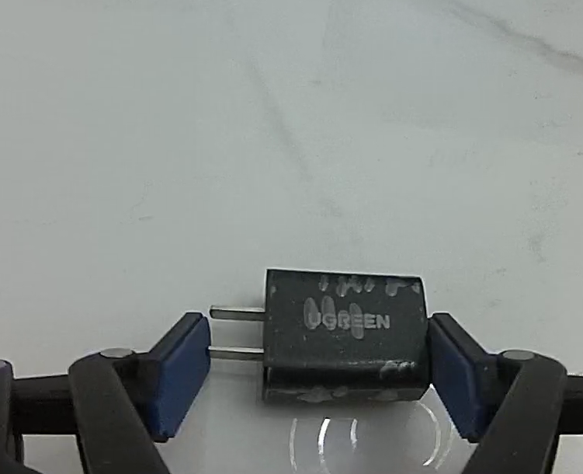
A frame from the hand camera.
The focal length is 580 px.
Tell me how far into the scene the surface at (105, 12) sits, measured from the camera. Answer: ~24.4 cm.
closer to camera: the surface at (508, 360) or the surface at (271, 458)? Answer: The surface at (508, 360).
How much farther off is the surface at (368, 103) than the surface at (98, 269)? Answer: ~4.8 cm.
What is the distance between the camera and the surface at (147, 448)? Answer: ~7.5 cm.
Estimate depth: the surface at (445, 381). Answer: ~12.8 cm.
